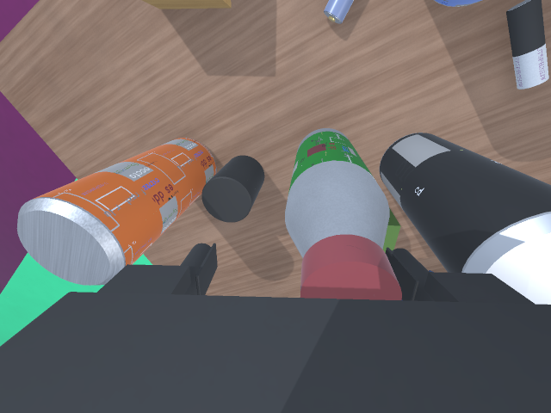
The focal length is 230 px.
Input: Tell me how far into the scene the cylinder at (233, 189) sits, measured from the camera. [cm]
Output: 16.8 cm.
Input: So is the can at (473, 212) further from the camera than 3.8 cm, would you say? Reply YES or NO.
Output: YES.
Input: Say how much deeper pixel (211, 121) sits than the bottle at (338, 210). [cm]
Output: 11.8 cm.
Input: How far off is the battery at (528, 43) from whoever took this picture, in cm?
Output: 14.1 cm.
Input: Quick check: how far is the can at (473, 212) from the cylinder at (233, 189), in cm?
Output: 13.5 cm.
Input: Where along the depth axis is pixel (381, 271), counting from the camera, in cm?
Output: 6.4 cm.
